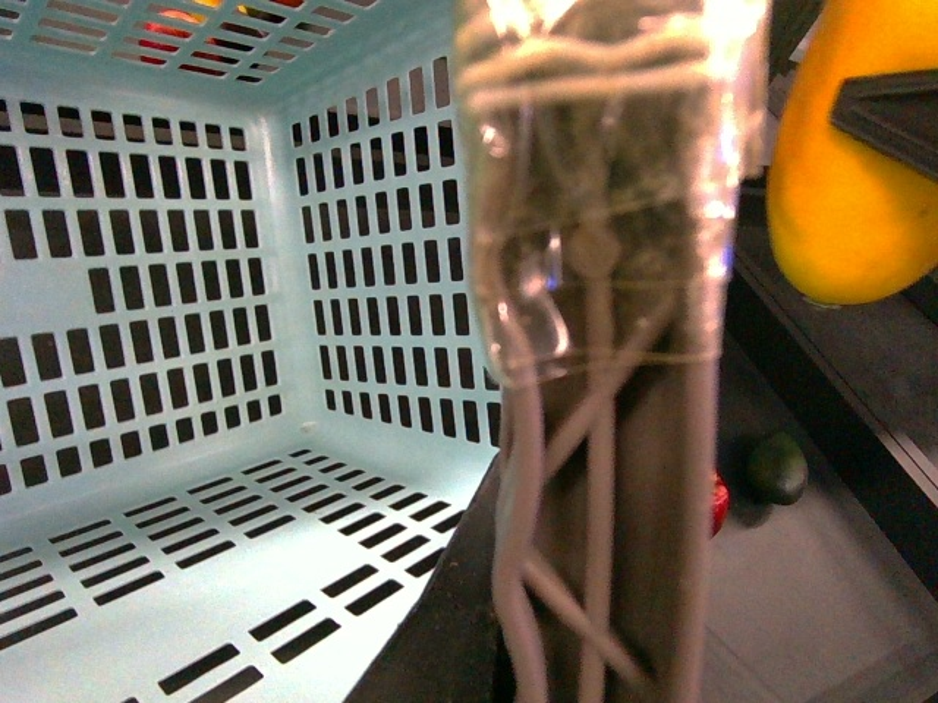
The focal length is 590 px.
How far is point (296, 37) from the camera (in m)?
0.27
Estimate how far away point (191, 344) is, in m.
0.33
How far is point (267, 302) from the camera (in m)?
0.34
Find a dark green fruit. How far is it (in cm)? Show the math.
Position in the image: (778, 469)
Edges: (749, 485), (805, 457)
Size in pixels = sqrt((805 - 749)^2 + (485 - 457)^2) = 63 px
Physical size: about 7.5 cm
Distance = focal length * physical size / size in pixels = 590 * 7.5 / 63 = 70.2 cm
